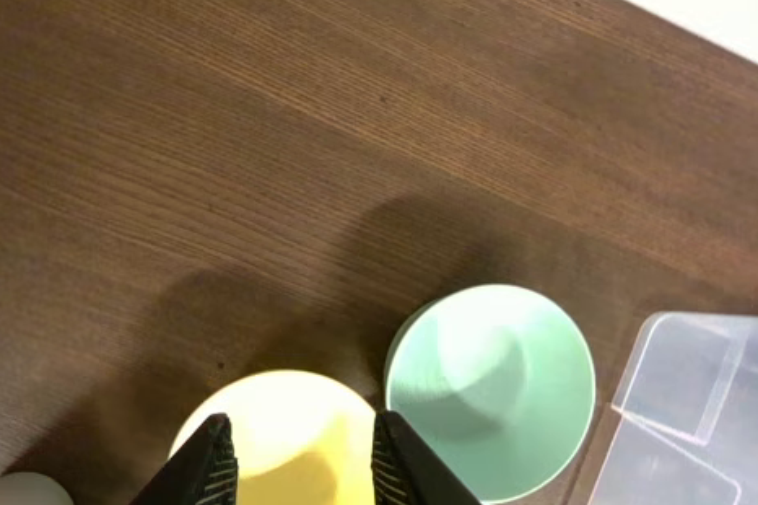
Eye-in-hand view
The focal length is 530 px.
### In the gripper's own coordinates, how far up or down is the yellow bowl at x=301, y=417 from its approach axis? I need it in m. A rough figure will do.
0.15 m down

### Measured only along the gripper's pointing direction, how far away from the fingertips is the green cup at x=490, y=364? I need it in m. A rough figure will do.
0.20 m

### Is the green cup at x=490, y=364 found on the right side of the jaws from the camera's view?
yes

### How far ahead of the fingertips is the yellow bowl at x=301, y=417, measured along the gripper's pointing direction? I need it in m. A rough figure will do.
0.17 m

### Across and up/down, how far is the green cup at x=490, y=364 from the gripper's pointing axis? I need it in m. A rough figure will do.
0.11 m right; 0.14 m down

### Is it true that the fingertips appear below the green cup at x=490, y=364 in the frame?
yes

